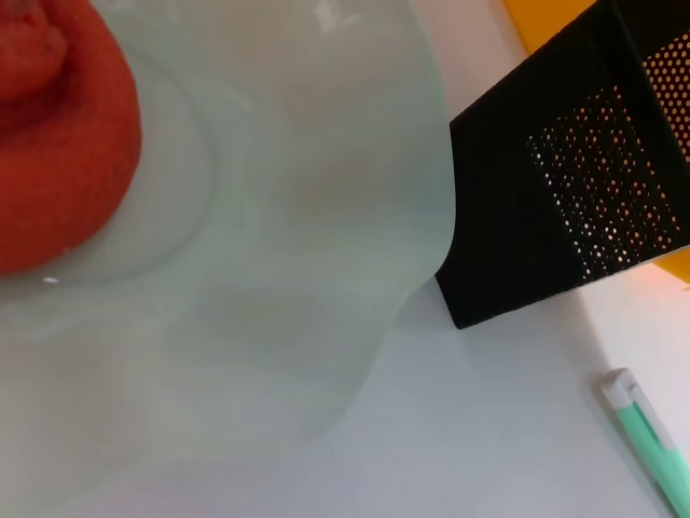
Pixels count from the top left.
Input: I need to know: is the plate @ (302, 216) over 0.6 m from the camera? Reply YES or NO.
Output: NO
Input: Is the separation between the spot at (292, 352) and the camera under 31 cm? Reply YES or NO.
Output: YES
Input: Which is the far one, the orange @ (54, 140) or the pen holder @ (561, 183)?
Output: pen holder
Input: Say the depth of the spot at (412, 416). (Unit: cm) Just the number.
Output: 23.5
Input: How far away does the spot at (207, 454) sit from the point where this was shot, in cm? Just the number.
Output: 19.8
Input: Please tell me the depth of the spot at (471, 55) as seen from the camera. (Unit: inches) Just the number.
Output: 12.3
